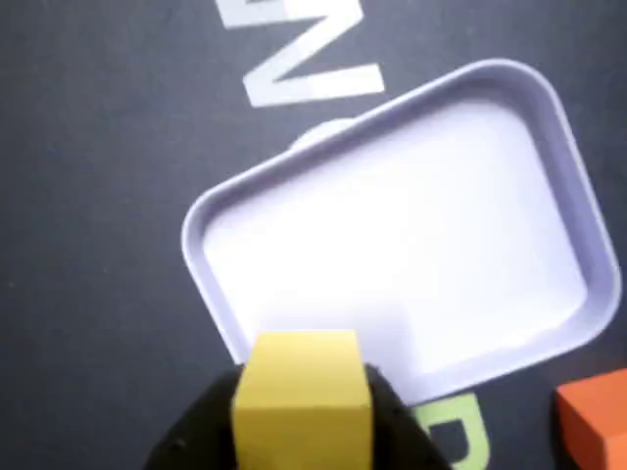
Question: Could you estimate how far the orange block at pixel x=594, y=417 is from the camera?
a: 29 cm
b: 10 cm
c: 51 cm
d: 17 cm
Answer: b

Question: From where this photo was taken, how far away is point x=330, y=62?
a: 10 cm
b: 6 cm
Answer: a

Question: For the log: distance between point x=217, y=232 and the orange block at pixel x=594, y=417?
a: 6 cm
b: 3 cm
c: 13 cm
d: 2 cm
Answer: c

Question: Checking: how far is point x=149, y=233 from my camera right now?
a: 7 cm
b: 4 cm
c: 11 cm
Answer: c

Question: Camera-to-point x=103, y=145 range?
a: 11 cm
b: 16 cm
Answer: a

Question: Looking at this photo, what's the depth of point x=217, y=232?
a: 3 cm
b: 11 cm
c: 6 cm
Answer: b

Question: Tell me how far into the scene point x=21, y=423 sits, measured from the camera.
a: 7 cm
b: 4 cm
c: 2 cm
d: 13 cm
Answer: d

Question: How much distance separates the camera from point x=482, y=300?
a: 11 cm
b: 17 cm
c: 27 cm
Answer: a

